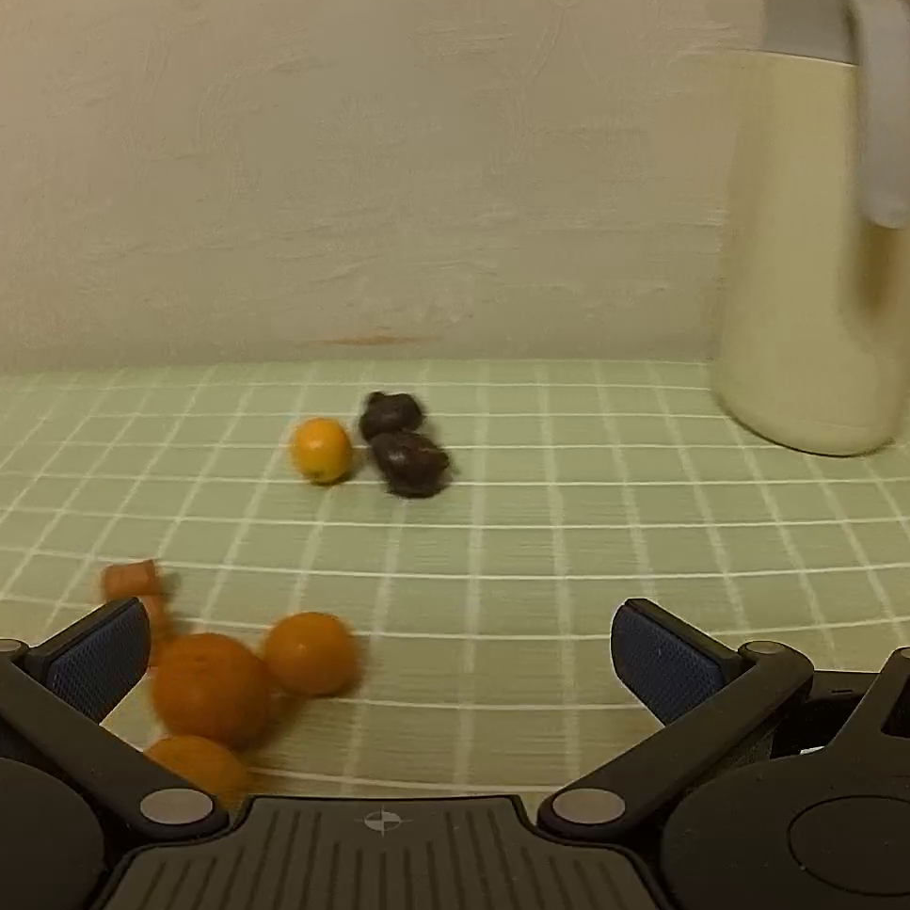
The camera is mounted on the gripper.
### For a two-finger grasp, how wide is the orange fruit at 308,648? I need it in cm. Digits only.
3

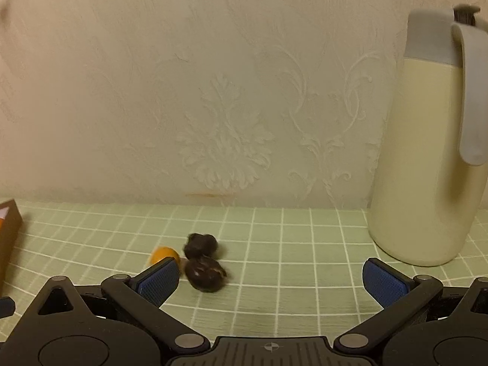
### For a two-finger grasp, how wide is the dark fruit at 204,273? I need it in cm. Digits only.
4

